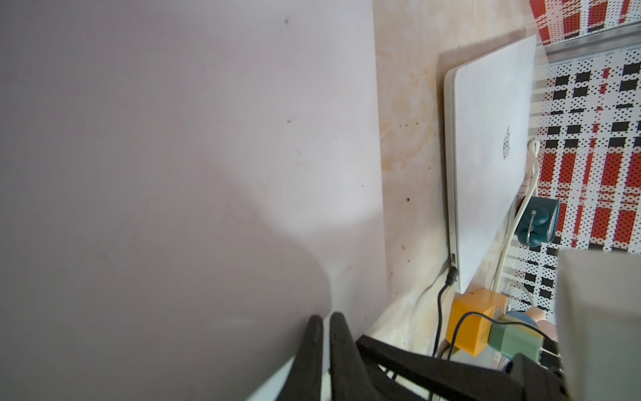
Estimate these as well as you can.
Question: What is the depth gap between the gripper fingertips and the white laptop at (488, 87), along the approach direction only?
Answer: 162 millimetres forward.

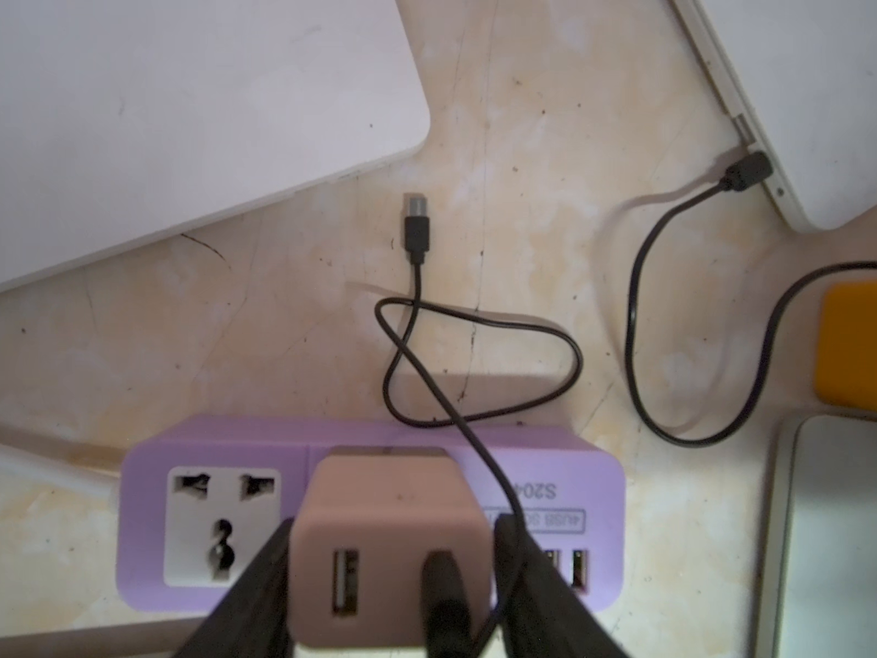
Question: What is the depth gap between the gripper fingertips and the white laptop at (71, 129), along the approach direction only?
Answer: 77 millimetres forward.

